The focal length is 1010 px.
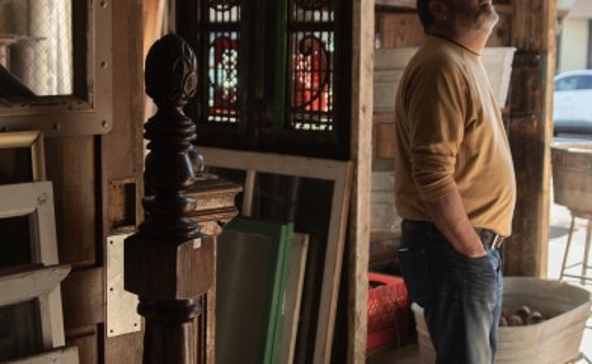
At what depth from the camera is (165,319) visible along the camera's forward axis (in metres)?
2.19

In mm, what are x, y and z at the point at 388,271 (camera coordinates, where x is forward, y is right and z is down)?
(5540, 505, 486)

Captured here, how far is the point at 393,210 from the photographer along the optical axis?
541cm

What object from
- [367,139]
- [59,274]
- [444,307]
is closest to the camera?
[59,274]

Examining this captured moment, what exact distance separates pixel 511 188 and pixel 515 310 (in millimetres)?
1748

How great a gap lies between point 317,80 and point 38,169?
2.32 m

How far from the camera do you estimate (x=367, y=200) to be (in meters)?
4.27

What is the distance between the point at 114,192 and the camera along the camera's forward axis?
238 cm

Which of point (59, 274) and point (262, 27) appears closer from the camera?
point (59, 274)

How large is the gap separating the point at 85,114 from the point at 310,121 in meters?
2.20

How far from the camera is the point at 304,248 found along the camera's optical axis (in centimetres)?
428

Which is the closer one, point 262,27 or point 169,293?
point 169,293

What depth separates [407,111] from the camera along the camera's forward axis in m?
3.16

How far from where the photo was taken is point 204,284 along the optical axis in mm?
2237

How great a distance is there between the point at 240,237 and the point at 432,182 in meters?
1.59

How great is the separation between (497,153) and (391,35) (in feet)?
9.03

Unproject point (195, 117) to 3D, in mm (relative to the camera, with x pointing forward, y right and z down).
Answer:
(4859, -486, -314)

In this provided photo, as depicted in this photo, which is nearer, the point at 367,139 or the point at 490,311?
the point at 490,311

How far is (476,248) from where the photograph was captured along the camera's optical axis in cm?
301

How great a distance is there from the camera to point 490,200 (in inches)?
122

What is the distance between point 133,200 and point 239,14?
7.58ft

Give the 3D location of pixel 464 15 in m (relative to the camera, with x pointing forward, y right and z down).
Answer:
(3.12, 0.51, -0.51)

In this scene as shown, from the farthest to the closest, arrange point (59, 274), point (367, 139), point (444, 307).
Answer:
point (367, 139)
point (444, 307)
point (59, 274)
